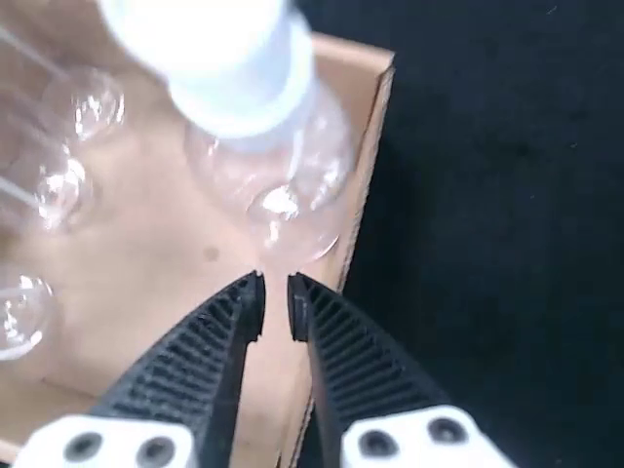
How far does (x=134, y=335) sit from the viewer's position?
195 millimetres

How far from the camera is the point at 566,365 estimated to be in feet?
0.575

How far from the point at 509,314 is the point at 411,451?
0.398 feet

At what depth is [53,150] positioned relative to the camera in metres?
0.212

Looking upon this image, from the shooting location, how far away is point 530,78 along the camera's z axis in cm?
19.6

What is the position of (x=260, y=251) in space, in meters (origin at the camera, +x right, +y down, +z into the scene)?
(-0.020, 0.010, 0.198)

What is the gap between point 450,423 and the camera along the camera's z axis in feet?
0.274

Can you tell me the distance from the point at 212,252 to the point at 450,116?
0.123 meters

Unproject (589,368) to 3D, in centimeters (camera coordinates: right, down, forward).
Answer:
(11.2, 5.5, 17.5)

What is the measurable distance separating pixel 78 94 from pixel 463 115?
182mm

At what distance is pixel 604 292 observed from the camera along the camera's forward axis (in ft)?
0.589

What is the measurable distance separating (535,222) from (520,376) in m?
0.063

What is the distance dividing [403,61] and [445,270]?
96mm

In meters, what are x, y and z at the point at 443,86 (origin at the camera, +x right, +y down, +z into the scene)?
(0.061, -0.063, 0.199)

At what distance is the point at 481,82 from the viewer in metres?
0.198

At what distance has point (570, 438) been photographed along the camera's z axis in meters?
0.171

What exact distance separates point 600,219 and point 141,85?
0.215 meters

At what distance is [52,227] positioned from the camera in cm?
20.6
